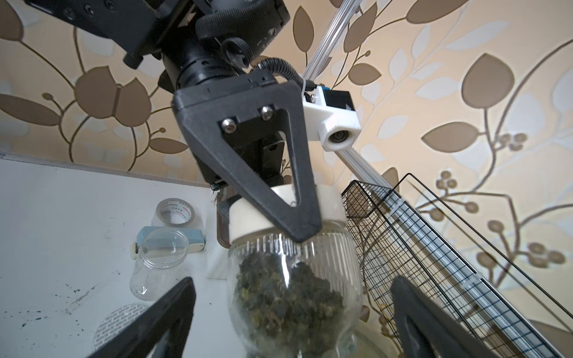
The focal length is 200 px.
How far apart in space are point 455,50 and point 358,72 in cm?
23.3

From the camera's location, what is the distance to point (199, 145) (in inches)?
4.08

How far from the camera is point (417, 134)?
445 mm

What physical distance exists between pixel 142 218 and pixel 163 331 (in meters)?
0.590

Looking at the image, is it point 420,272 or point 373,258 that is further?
point 373,258

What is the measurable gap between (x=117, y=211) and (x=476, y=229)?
790 mm

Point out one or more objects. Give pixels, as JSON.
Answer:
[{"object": "full jar", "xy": [294, 294]}]

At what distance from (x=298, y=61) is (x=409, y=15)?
334mm

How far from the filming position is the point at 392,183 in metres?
0.463

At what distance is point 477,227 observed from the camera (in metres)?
0.345

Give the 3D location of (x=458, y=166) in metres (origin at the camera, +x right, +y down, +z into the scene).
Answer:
(0.317, -0.016, 0.380)

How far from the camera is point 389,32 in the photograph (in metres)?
0.547

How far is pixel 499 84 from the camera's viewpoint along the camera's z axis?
36.0cm

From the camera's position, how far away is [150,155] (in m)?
0.676

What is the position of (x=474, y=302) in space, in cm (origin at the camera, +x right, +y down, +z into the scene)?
(29.5, 19.0, 32.1)

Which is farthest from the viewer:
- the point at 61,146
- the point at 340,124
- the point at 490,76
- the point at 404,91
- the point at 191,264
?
the point at 61,146

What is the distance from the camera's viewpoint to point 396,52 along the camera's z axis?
0.520 m

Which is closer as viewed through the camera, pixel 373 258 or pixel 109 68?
pixel 373 258
